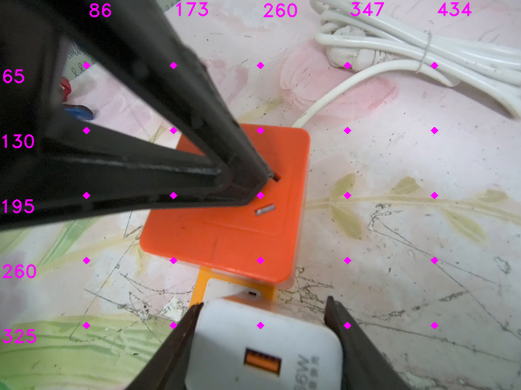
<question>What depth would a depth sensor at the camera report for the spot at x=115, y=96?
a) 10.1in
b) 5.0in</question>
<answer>a</answer>
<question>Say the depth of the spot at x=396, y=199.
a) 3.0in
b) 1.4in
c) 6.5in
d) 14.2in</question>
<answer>c</answer>
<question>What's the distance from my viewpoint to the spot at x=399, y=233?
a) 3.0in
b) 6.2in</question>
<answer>b</answer>
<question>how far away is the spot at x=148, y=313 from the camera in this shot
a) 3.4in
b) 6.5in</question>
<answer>b</answer>
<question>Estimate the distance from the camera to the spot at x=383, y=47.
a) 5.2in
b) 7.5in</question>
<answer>b</answer>
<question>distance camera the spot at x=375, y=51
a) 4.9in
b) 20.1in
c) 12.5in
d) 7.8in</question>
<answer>d</answer>
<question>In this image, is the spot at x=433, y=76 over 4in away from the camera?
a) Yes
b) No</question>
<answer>a</answer>
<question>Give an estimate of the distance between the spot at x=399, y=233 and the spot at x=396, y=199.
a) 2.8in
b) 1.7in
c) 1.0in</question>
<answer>c</answer>
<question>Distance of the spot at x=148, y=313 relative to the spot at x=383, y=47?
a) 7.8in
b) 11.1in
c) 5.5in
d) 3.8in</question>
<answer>b</answer>
